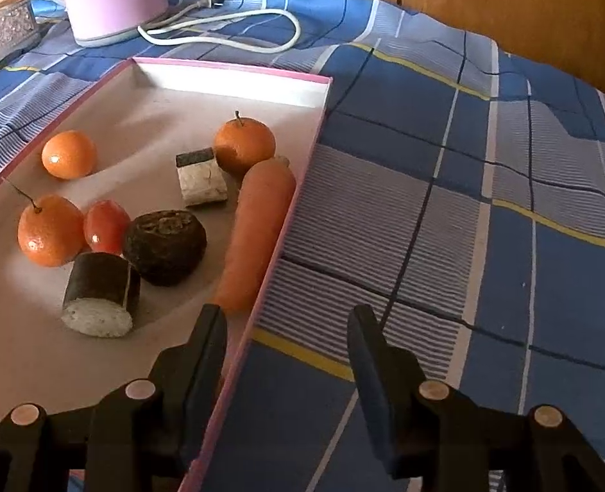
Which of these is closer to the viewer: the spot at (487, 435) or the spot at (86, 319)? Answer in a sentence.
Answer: In the comparison between the spot at (487, 435) and the spot at (86, 319), the closer to the camera is the spot at (487, 435).
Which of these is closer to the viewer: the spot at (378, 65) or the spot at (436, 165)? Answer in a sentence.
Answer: In the comparison between the spot at (378, 65) and the spot at (436, 165), the closer to the camera is the spot at (436, 165).
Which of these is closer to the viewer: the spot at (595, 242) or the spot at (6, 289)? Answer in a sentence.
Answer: In the comparison between the spot at (595, 242) and the spot at (6, 289), the closer to the camera is the spot at (6, 289).
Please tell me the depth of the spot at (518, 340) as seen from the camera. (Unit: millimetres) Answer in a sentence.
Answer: The camera sees the spot at (518, 340) at a depth of 178 mm.
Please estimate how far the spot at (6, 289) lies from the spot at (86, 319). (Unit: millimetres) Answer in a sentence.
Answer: As the crow flies, the spot at (6, 289) to the spot at (86, 319) is 73 mm.
